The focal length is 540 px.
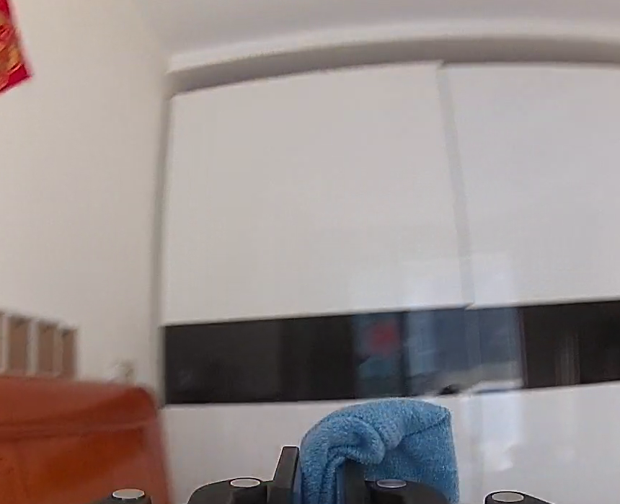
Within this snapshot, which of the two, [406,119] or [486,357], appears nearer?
[486,357]

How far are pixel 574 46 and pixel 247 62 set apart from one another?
1.35 meters

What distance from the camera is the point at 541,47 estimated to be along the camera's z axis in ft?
6.47

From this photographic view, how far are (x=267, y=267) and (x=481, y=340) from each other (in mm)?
767

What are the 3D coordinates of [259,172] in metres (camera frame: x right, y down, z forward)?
(-0.184, -0.293, 1.963)

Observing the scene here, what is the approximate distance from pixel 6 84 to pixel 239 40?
1176 millimetres

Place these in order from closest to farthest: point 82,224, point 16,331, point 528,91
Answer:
point 16,331
point 82,224
point 528,91

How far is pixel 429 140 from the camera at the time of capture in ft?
6.21

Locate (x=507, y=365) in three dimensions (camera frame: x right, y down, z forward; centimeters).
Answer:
(64.7, 35.9, 164.8)

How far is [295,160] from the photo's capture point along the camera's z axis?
195.2 cm

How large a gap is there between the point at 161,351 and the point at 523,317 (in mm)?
1262

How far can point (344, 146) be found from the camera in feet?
6.35

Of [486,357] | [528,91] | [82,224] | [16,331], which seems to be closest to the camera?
[16,331]

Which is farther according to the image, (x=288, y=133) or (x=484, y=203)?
(x=288, y=133)

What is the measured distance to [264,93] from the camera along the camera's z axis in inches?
80.95

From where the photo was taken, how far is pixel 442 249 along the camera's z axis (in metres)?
1.78

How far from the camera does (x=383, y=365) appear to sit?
1.71m

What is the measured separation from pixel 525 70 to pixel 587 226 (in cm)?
66.6

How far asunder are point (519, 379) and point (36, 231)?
4.949 ft

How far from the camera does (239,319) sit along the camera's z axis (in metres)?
1.83

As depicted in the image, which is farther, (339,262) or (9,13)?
(339,262)

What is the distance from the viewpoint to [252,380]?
1765 mm

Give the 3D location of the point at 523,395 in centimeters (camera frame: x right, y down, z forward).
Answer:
(69.6, 45.5, 161.3)
